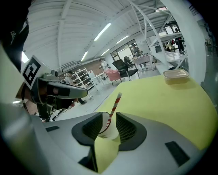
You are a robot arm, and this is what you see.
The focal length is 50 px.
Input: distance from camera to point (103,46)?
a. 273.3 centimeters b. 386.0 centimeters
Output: b. 386.0 centimeters
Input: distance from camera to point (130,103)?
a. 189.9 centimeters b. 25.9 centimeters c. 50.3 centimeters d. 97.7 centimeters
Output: b. 25.9 centimeters
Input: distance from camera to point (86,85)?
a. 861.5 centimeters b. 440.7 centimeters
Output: b. 440.7 centimeters
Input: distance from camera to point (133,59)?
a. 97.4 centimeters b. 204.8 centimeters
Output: b. 204.8 centimeters
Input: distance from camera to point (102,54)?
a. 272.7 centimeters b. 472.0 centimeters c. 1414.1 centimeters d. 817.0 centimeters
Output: b. 472.0 centimeters
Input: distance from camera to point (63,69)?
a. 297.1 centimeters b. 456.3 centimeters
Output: a. 297.1 centimeters
